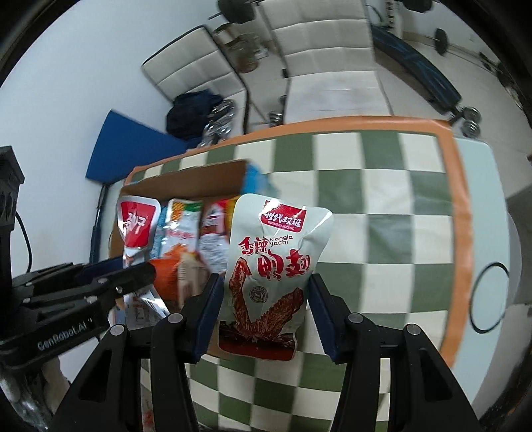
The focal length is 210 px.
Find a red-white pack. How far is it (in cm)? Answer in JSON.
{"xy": [278, 242], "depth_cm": 11.2}
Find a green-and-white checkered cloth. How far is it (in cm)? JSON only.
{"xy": [386, 258], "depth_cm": 25.6}
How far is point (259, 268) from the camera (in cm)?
11.4
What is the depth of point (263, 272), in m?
0.11
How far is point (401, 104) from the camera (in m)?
0.93
